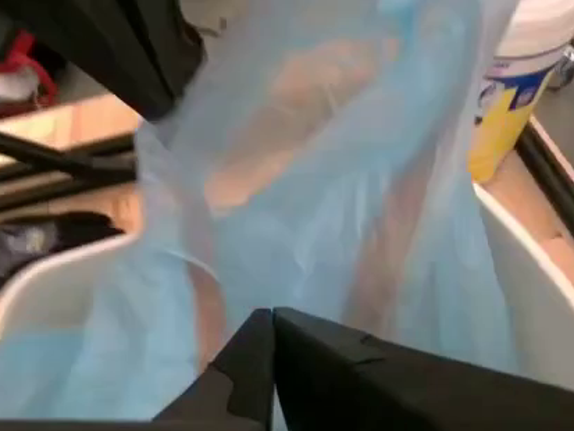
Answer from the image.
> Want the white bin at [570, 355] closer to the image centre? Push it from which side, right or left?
right
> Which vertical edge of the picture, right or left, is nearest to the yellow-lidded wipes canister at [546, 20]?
right
